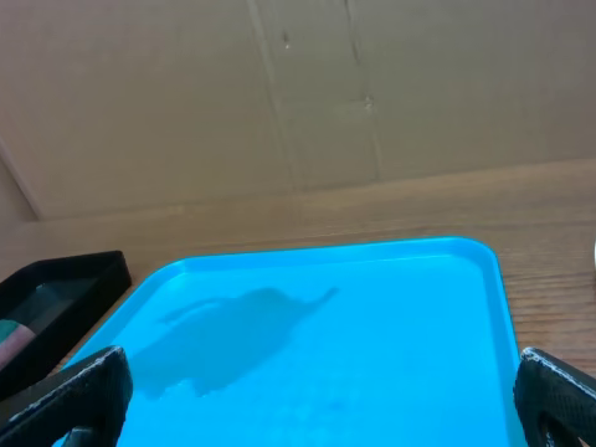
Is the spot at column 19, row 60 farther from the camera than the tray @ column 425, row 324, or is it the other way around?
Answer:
The spot at column 19, row 60.
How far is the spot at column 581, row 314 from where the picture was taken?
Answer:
11.9 inches.
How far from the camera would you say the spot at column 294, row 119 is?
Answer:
25.4 inches.
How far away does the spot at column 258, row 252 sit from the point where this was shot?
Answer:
19.9 inches.
